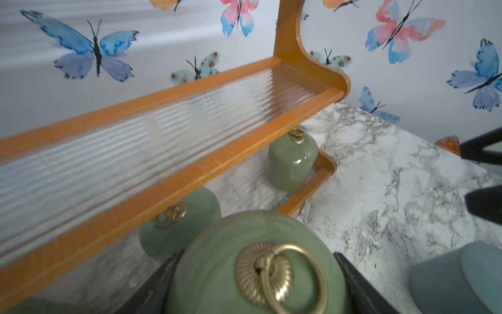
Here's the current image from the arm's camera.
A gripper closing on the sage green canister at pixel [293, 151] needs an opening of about 7.0 centimeters.
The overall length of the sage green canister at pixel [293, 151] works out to 9.8 centimeters.
